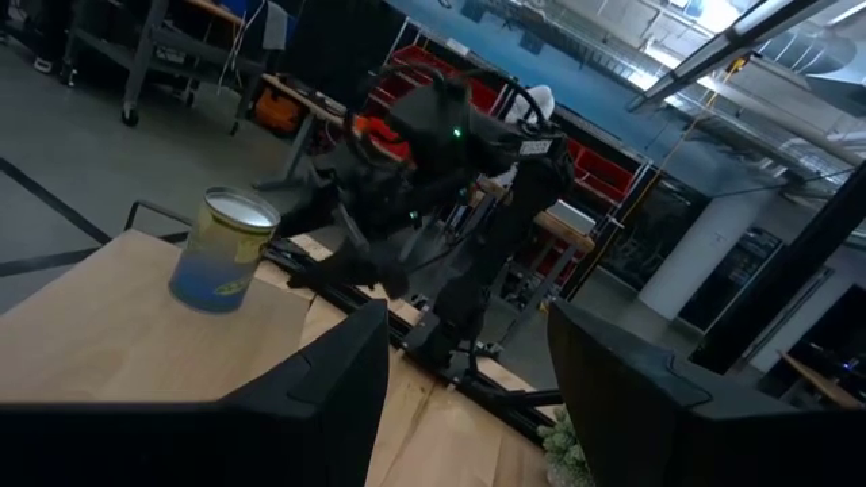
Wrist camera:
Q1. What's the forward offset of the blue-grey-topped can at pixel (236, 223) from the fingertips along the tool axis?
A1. 0.263 metres

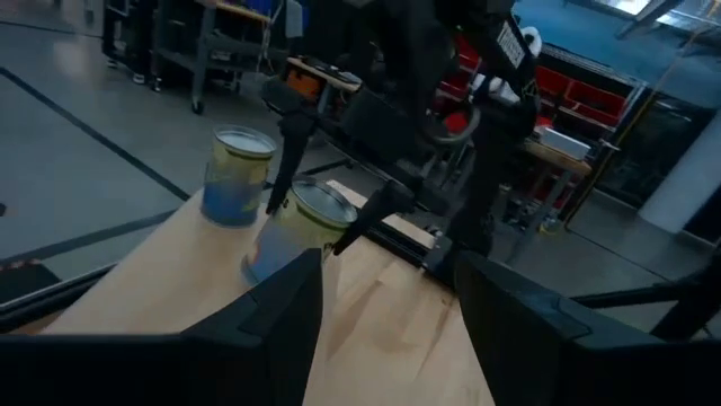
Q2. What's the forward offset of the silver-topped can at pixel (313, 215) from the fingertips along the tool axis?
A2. 0.180 metres

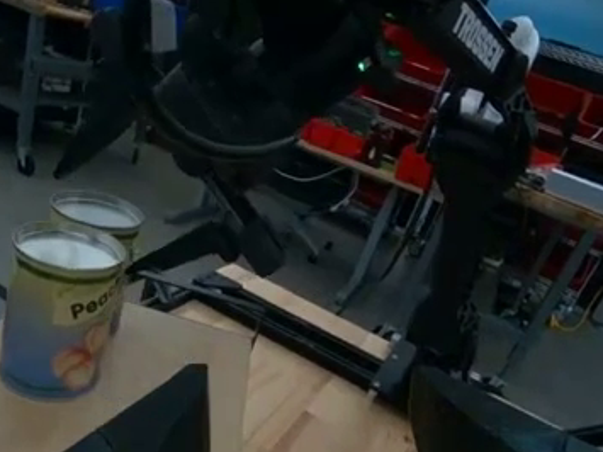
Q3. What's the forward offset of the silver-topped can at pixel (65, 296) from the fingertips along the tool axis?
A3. 0.203 metres

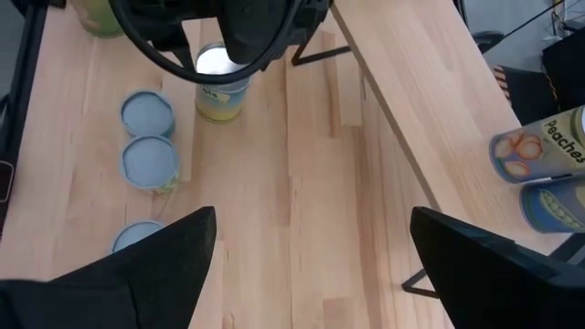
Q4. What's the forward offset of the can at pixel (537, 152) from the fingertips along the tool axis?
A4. 0.216 metres

